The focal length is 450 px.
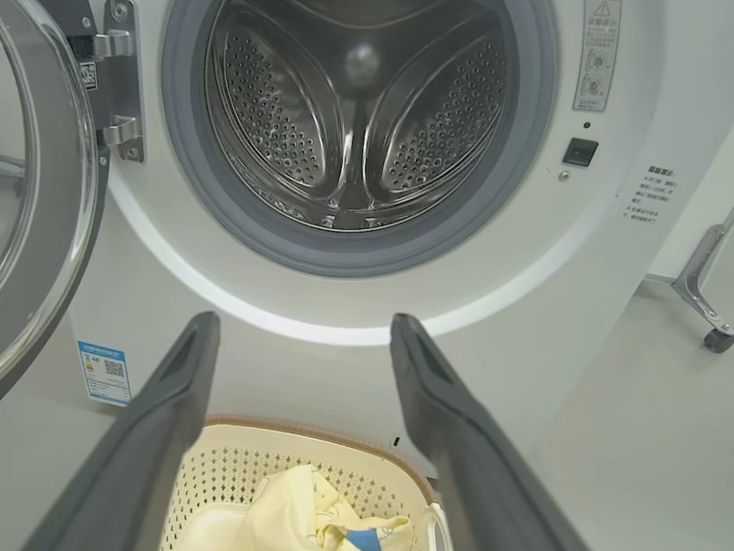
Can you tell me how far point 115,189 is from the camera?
393mm

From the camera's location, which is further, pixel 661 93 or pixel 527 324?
pixel 527 324

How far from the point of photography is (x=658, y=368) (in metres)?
0.955

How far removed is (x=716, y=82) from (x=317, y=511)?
0.494 meters

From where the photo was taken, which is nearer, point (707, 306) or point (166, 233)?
point (166, 233)

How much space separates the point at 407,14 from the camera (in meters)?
0.343

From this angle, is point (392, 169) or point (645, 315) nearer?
point (392, 169)

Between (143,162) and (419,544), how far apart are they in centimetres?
43.6

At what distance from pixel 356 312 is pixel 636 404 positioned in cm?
62.9

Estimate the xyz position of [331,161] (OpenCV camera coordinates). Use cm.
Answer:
(-3.4, -10.7, 42.2)

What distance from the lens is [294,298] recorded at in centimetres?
47.3

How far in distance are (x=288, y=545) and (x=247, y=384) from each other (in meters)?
0.179

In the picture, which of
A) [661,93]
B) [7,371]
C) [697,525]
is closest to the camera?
[7,371]

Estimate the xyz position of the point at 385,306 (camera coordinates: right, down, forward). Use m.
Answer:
(0.017, 0.031, 0.471)

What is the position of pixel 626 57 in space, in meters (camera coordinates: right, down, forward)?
(0.182, -0.153, 0.335)

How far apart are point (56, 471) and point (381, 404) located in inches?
15.78

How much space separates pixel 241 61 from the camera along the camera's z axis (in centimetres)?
36.3

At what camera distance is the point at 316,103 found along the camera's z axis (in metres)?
0.393

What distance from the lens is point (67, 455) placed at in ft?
1.706

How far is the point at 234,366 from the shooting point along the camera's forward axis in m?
0.505

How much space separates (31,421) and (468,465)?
680 mm

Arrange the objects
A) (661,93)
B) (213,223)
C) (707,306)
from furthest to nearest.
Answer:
(707,306)
(213,223)
(661,93)

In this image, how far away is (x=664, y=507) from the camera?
2.207 ft
